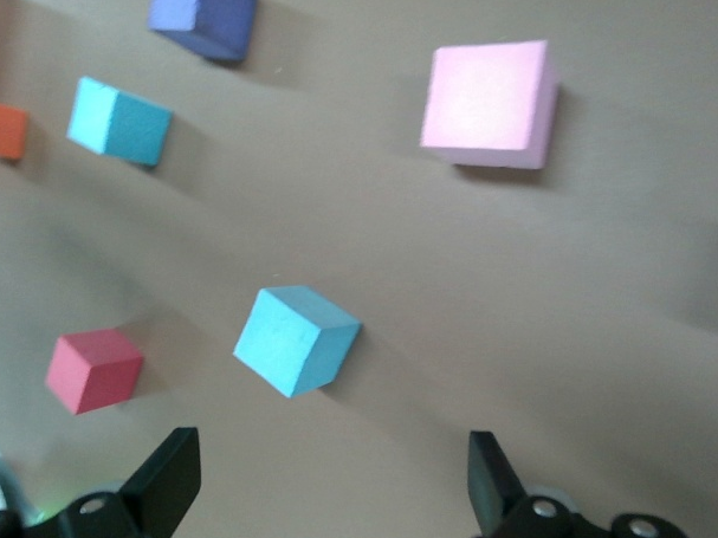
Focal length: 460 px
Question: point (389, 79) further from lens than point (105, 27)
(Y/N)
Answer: N

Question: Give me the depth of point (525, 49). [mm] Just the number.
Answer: 252

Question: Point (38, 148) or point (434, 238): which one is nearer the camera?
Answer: point (434, 238)

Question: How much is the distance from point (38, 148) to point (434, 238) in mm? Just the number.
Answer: 562

